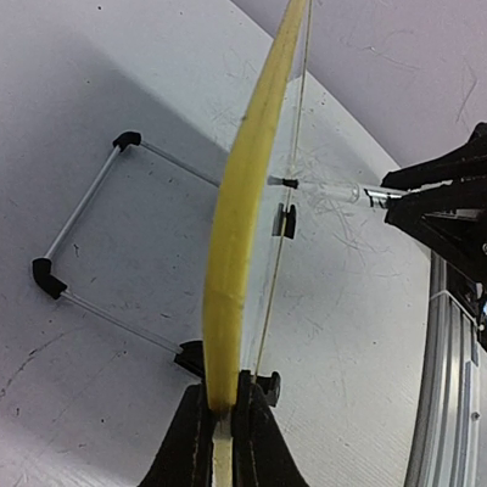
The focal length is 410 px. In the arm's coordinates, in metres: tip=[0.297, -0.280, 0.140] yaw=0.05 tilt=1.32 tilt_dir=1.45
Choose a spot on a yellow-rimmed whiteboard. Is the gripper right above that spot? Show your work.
Yellow-rimmed whiteboard: pixel (244, 256)
Spot straight below the gripper: (78, 454)
Offset right in the image ≈ -0.028 m (measured in the arm's xy plane; from this camera angle, the point appears right of the landing spot)
Offset up in the image ≈ 0.003 m
Image right, in the arm's axes = (cos(yaw), sin(yaw)) = (cos(0.05), sin(0.05)) = (0.999, 0.050)
Image up, in the arm's axes = (-sin(yaw), cos(yaw)) = (-0.050, 0.999)
Move = offset right · image right + offset up · image up = -0.028 · (0.999, 0.050) + 0.003 · (-0.050, 0.999) = (-0.028, 0.002) m
Target = tip + move = (0.297, -0.280) + (-0.028, 0.002) = (0.269, -0.278) m
Length of the move = √((-0.028)² + 0.002²) = 0.028 m
Lined up (within 0.02 m)? 0.028 ≥ 0.02, so no
